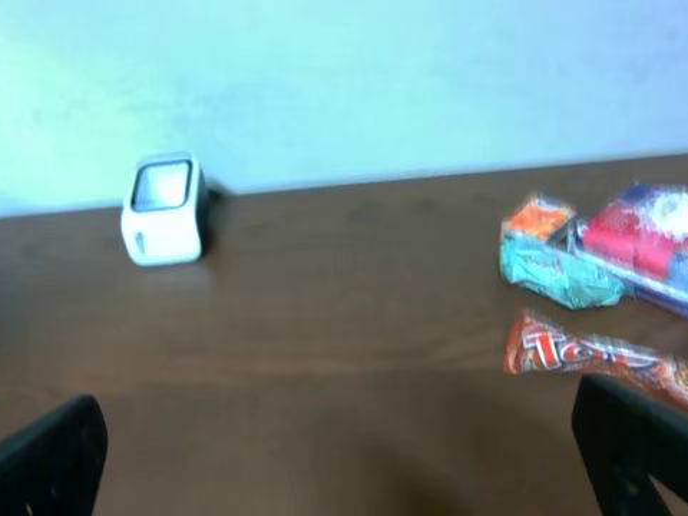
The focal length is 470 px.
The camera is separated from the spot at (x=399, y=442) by 345 mm.
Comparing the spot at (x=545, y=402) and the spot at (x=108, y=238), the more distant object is the spot at (x=108, y=238).
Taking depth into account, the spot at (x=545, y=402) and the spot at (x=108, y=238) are 549 mm apart.
